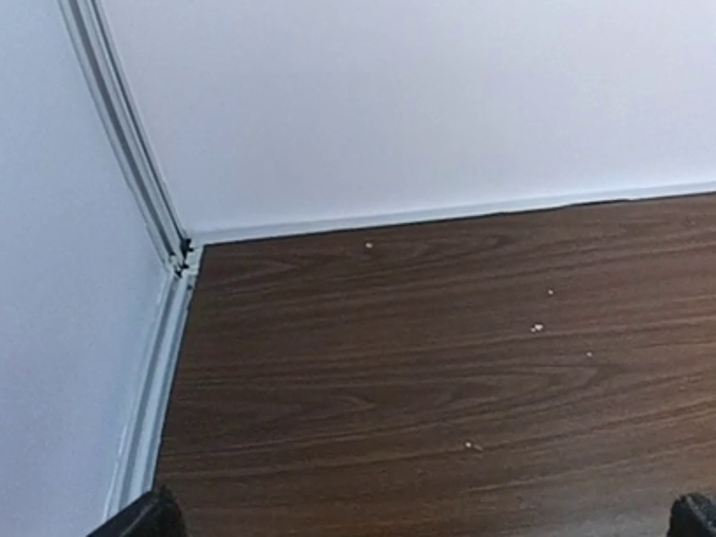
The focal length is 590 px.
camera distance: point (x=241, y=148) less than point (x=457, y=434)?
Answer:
no
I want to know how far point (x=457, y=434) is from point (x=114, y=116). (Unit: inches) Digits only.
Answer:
18.6
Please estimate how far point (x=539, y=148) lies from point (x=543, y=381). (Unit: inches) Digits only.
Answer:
11.1
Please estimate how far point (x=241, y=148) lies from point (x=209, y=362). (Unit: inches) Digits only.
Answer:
9.5
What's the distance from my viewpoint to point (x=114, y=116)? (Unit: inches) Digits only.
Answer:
23.3
